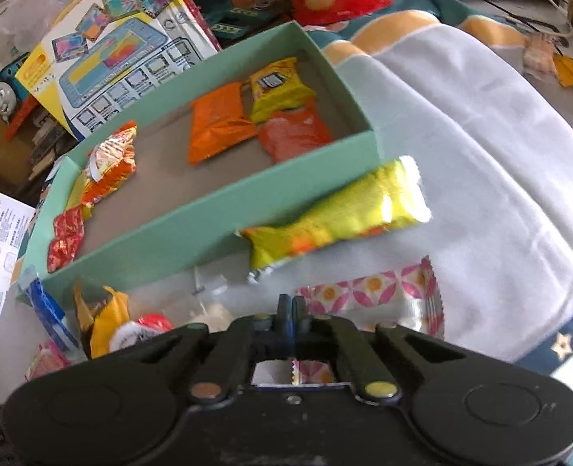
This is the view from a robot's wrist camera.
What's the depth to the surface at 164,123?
36 centimeters

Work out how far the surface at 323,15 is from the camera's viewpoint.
34 centimeters

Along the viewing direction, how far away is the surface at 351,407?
5 centimeters

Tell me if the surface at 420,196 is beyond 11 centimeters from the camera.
yes

